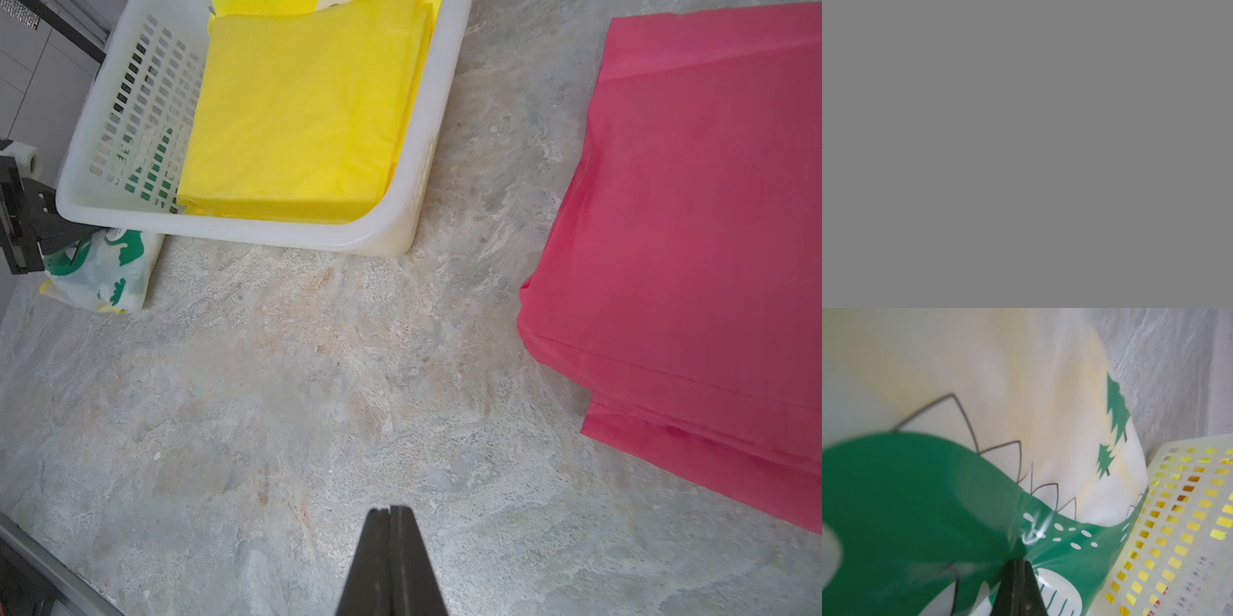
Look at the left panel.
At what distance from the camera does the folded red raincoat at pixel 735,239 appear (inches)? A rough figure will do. Roughly 7 inches
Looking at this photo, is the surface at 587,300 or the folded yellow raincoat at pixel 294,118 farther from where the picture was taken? The folded yellow raincoat at pixel 294,118
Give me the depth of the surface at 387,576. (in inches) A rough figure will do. Roughly 3 inches
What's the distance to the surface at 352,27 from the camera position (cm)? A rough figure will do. Roughly 30 centimetres
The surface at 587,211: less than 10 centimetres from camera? Nope
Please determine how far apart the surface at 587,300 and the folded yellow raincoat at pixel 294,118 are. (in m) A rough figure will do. Roughly 0.27 metres
